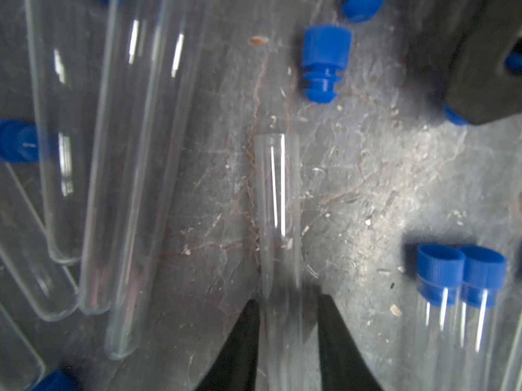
in gripper frame, up/down to the test tube at pixel (441, 259)? Answer in meters. Return JSON. Use signs: + is down.
Answer: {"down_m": -0.030}
Is the test tube at pixel (441, 259) leftward or rightward of the gripper? Return JSON.
Answer: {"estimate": "right"}
By how much should the gripper move forward to bring its tips level with the blue stopper at pixel (326, 39)? Answer in meters. Return JSON.
Answer: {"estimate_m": 0.019}
Check whether the end effector's approach axis comes within 0.04 m of the blue stopper at pixel (326, 39). Return JSON.
Answer: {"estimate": false}
